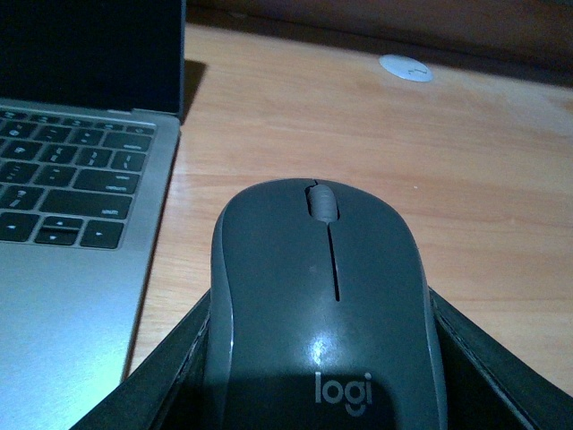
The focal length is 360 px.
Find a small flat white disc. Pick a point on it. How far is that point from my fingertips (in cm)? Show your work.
Where the fingertips would meet: pixel (314, 299), depth ≈ 10.0 cm
Small flat white disc: pixel (405, 67), depth ≈ 44.4 cm
Ahead = object depth − fingertip depth = 44.4 − 10.0 = 34.4 cm
Right of the fingertips ≈ 14.0 cm
Down from the fingertips ≈ -21.2 cm
Total distance = √(ahead² + right² + down²) = √(34.4² + 14.0² + (-21.2)²) = 42.8 cm
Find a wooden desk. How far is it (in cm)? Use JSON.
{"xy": [376, 151], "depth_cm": 29.9}
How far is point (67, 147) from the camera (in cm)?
21.6
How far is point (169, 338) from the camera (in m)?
0.076
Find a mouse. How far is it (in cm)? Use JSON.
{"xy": [322, 305], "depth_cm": 7.6}
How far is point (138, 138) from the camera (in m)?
0.234
